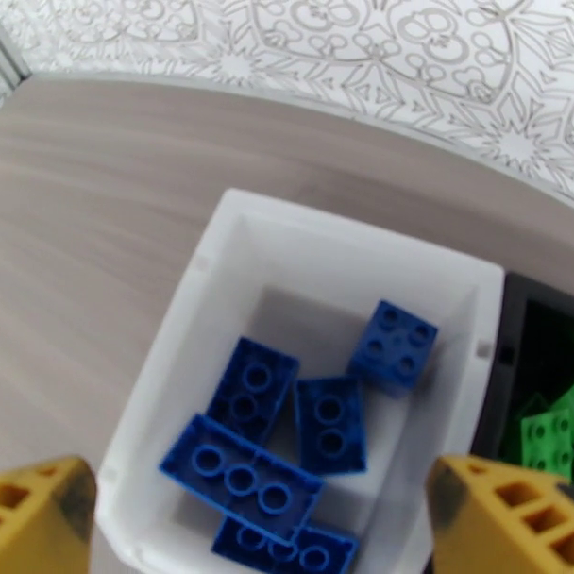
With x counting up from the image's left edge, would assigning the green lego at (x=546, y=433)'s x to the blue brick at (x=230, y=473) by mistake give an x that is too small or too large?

too large

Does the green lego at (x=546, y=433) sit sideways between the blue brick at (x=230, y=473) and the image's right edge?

yes

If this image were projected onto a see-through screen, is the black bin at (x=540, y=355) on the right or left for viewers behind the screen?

left

